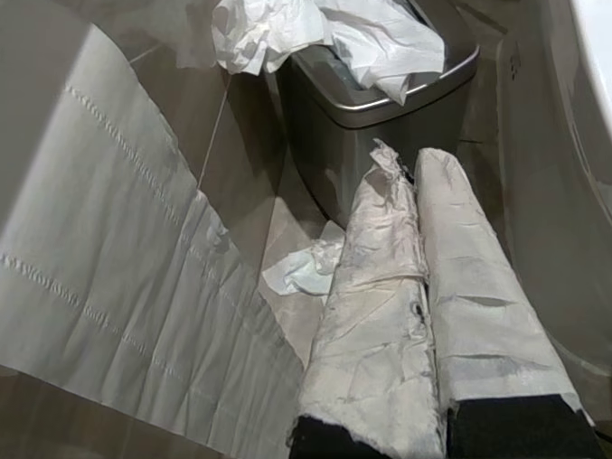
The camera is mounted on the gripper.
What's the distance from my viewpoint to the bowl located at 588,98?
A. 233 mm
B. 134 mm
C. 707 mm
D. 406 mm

D

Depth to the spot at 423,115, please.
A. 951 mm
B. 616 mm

B

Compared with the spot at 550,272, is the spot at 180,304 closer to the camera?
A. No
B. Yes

B

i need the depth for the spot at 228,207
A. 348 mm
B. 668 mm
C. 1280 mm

B

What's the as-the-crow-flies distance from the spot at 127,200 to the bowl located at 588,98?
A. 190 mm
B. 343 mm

B

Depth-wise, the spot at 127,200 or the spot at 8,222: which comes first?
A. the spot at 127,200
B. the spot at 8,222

B

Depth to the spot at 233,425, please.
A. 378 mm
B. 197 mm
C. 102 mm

A

